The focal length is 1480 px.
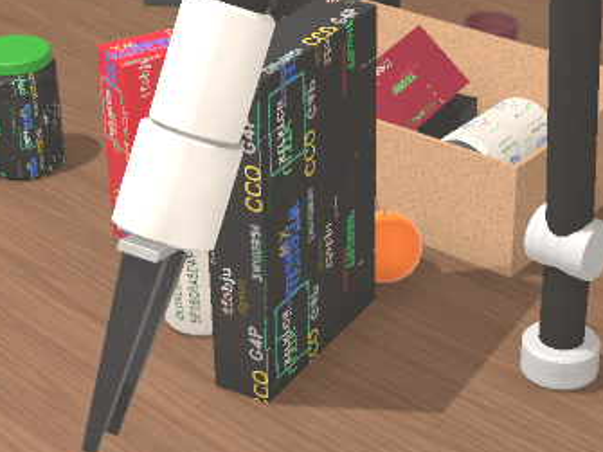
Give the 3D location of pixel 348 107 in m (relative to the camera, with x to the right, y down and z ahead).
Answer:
(0.040, -0.101, 1.259)

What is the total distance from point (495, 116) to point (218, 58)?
2.579 ft

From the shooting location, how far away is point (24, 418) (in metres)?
1.256

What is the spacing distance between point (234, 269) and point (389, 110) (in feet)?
1.354

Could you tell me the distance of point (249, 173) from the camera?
116.2 centimetres

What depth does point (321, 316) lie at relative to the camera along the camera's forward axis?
131.3cm

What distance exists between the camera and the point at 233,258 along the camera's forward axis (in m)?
1.211

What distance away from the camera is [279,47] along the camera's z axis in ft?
3.868

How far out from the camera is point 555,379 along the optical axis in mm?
1264

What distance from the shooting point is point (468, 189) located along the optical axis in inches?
56.08

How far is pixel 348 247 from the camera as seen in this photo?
132.7 centimetres

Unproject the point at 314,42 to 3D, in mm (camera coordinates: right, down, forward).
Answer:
(10, -147, 1188)

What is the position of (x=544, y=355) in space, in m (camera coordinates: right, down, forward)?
(0.208, 0.111, 1.261)

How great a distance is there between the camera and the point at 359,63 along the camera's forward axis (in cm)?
125.6

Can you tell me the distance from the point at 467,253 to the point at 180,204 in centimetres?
69.2
